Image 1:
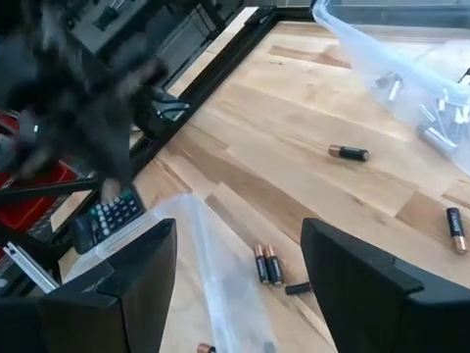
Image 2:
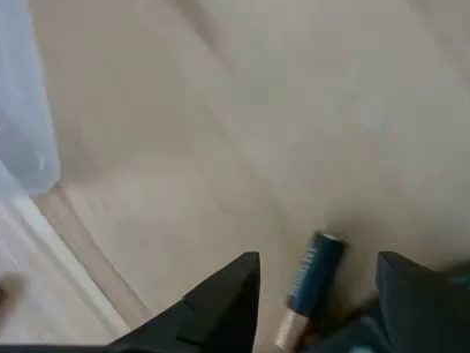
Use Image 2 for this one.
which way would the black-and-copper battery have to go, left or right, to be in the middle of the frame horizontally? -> Left
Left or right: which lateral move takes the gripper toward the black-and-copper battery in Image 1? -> Right
